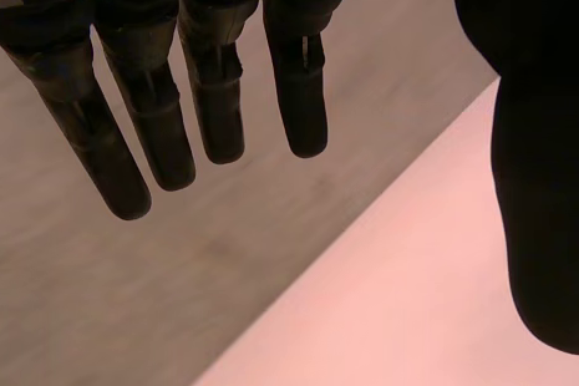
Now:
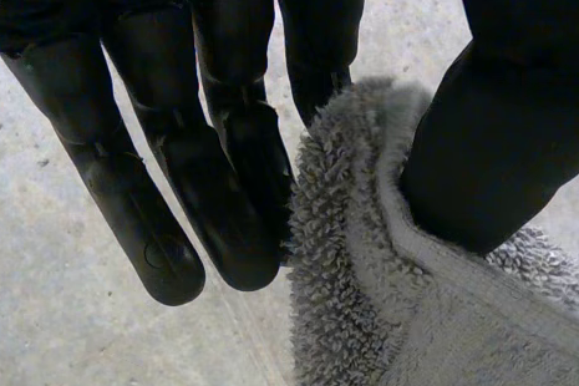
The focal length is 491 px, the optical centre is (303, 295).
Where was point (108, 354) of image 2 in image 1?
[7, 266]
